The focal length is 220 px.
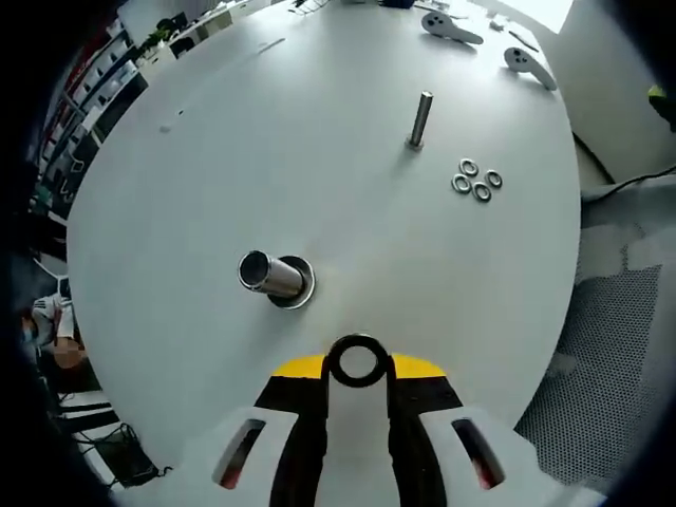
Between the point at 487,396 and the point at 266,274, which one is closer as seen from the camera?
the point at 266,274

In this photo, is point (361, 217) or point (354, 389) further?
point (361, 217)

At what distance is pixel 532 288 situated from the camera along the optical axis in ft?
0.476

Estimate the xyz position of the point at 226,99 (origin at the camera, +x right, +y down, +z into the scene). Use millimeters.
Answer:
(-179, -222, 216)

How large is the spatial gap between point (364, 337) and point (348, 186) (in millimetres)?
113

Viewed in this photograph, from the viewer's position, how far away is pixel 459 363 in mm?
137

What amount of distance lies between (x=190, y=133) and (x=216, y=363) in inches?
11.13

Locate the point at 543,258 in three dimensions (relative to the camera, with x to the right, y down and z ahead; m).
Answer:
(0.172, 0.000, 0.150)

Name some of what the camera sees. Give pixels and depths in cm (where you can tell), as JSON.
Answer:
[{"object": "mesh chair", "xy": [618, 327]}, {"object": "dark metal washer", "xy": [357, 360], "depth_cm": 14.2}, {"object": "thinner stud", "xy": [419, 118], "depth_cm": 14.2}, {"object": "thick threaded stud", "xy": [270, 276], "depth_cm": 9.5}]

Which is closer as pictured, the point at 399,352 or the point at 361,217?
the point at 399,352

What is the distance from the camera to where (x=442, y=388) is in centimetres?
6.8

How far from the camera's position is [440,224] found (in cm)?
16.0

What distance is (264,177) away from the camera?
0.177 meters

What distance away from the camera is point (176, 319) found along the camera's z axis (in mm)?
152

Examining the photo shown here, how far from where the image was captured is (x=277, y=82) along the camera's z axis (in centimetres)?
21.5

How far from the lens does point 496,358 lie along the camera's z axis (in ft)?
0.444

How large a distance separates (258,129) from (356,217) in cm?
15.1

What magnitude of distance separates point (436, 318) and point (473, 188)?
0.113 meters
